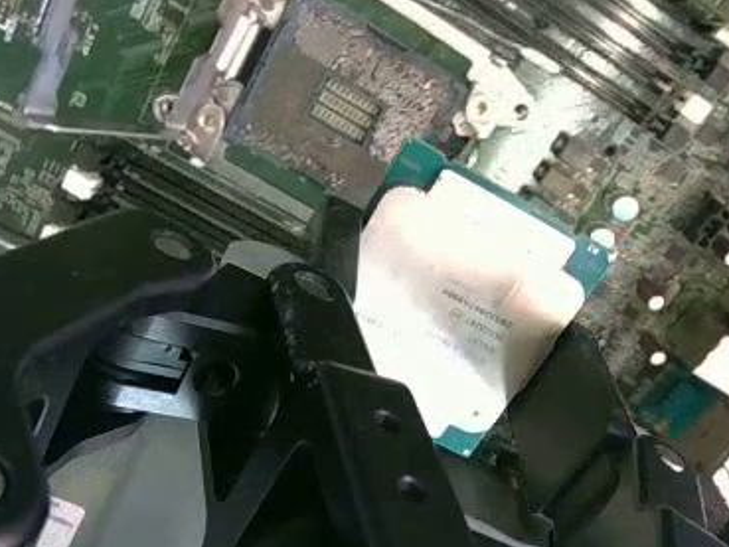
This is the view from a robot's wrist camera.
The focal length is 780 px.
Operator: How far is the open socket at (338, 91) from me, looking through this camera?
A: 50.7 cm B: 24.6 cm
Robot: B: 24.6 cm
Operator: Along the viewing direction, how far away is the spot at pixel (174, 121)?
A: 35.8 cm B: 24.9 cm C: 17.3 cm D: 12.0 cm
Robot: B: 24.9 cm
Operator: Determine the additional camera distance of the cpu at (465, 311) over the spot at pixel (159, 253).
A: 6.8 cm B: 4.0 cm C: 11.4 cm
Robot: B: 4.0 cm
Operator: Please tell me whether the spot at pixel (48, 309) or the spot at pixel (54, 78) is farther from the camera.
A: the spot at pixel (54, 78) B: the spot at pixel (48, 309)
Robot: A: the spot at pixel (54, 78)
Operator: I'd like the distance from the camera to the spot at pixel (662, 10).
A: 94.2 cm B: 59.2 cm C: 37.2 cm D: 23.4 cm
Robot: D: 23.4 cm
